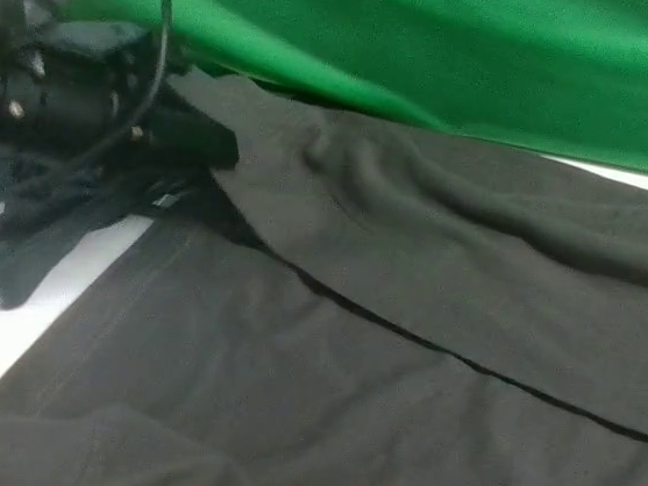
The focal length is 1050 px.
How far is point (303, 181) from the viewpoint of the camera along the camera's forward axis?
2.108ft

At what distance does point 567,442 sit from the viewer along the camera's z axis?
18.68 inches

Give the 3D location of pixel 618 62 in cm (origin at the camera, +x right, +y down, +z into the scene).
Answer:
(16.2, -10.0, 57.0)

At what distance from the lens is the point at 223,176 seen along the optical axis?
63.4 centimetres

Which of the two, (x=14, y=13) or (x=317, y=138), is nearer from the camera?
(x=14, y=13)

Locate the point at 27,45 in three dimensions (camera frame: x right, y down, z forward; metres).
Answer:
(-0.141, -0.095, 0.529)

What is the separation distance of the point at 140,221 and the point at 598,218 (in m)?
0.271

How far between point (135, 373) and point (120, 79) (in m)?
0.150

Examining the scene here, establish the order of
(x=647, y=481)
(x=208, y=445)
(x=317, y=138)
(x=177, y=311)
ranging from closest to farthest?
1. (x=647, y=481)
2. (x=208, y=445)
3. (x=177, y=311)
4. (x=317, y=138)

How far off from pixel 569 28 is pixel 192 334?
0.264 meters

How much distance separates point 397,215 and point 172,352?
0.143m

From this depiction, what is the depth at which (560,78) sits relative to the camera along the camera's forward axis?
0.595m

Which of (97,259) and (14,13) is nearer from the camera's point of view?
(14,13)

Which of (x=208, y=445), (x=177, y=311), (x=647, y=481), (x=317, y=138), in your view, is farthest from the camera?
(x=317, y=138)

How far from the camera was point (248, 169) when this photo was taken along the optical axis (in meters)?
0.646

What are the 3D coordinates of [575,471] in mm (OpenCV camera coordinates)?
(112, 102, 462)

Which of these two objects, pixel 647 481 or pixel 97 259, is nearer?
pixel 647 481

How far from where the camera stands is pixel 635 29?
0.554m

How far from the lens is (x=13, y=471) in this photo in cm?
51.9

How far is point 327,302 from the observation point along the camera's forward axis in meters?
0.566

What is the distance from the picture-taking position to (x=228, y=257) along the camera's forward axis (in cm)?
60.6

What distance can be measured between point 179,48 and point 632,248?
12.65 inches

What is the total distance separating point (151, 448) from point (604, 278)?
9.51 inches
